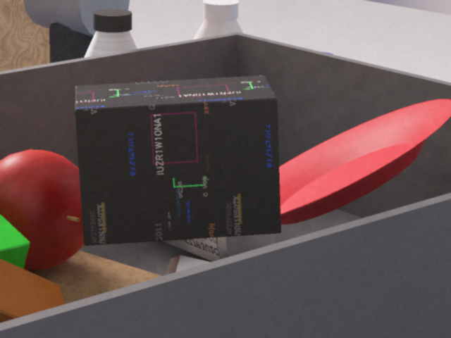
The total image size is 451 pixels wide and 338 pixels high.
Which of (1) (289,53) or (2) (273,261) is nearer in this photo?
(2) (273,261)

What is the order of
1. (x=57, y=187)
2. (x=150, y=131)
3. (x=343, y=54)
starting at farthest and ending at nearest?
(x=343, y=54) → (x=57, y=187) → (x=150, y=131)

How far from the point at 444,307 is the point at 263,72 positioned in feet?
1.362

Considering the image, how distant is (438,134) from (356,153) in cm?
8.5

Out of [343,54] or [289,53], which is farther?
[343,54]

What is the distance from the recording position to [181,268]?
36.04 inches

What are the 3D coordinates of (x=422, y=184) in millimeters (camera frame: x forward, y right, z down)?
(1116, 142, 11)

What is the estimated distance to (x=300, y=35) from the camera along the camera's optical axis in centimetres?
595.9

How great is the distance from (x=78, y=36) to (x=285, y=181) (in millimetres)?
434

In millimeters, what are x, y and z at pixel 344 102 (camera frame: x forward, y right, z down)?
(1160, 89, -50)

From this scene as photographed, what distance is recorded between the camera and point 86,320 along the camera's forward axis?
677mm

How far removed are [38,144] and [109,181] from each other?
0.256m

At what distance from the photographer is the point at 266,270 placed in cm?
74.6

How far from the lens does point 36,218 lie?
0.947 m

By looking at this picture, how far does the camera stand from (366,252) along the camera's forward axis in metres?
0.793

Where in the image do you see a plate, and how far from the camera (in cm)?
[356, 160], 102.8 cm

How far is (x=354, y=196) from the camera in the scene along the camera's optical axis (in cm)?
93.8

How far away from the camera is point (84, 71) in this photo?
114.3 cm
